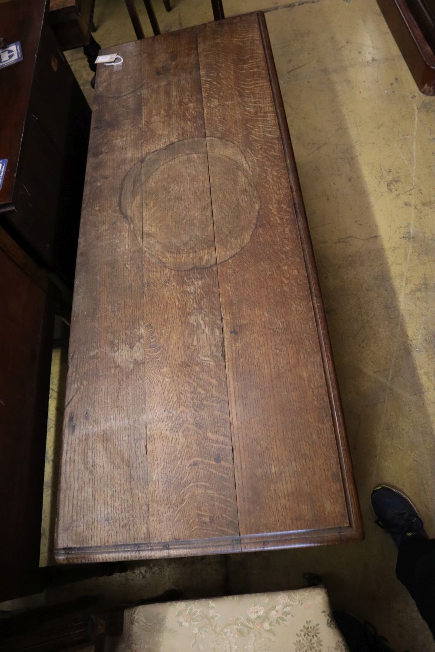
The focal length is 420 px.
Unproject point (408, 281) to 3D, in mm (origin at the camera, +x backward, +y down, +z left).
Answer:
(-1914, -201, -860)

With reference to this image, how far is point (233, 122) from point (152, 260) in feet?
1.90

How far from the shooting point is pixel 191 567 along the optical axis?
165 centimetres

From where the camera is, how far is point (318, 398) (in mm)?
1060

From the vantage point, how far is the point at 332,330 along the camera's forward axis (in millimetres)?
1886

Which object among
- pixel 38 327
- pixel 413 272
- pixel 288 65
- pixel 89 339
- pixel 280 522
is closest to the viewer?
pixel 280 522

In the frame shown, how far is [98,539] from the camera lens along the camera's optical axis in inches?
40.4

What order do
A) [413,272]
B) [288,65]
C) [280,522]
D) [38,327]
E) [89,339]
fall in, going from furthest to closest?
[288,65] → [413,272] → [38,327] → [89,339] → [280,522]

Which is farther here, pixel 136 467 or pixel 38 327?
pixel 38 327

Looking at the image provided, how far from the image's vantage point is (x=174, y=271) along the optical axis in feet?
4.13

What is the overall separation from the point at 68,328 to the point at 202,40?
133 centimetres

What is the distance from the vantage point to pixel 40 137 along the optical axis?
5.11 ft

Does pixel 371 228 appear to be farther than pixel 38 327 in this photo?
Yes

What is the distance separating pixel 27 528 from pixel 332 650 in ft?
2.99

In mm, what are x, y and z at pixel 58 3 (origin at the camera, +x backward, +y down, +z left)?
(-1709, -1300, 640)

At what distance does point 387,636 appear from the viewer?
1466 millimetres

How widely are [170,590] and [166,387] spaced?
0.90 meters

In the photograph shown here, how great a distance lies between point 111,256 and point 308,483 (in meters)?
0.86

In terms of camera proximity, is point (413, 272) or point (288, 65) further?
point (288, 65)

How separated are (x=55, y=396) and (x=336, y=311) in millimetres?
1348

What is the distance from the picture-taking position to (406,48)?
2.29 meters

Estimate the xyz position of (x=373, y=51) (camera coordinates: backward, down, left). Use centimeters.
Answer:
(-241, -156, -88)

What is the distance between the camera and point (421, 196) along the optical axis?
204cm
